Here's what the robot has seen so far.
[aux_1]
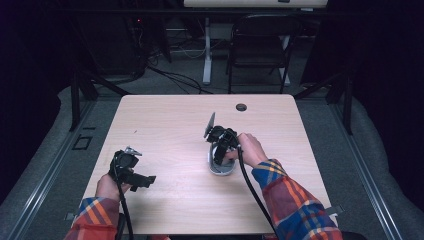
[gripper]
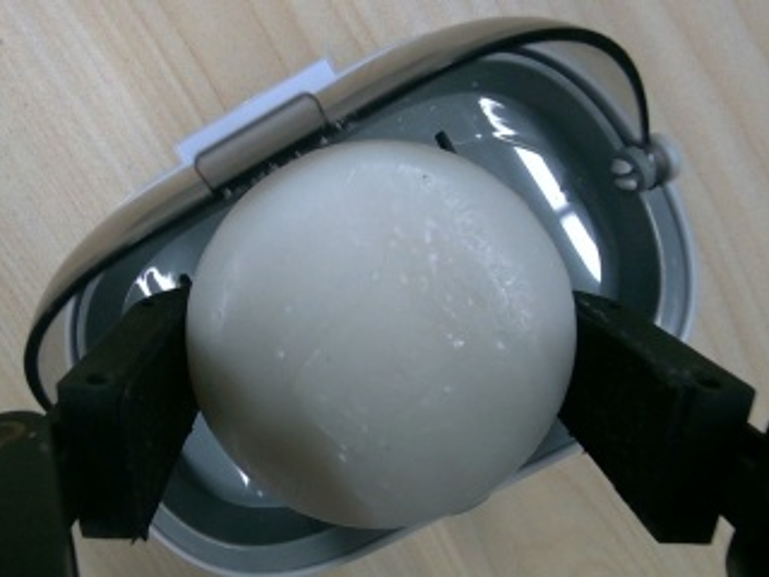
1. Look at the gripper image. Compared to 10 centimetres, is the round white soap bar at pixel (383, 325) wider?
nope
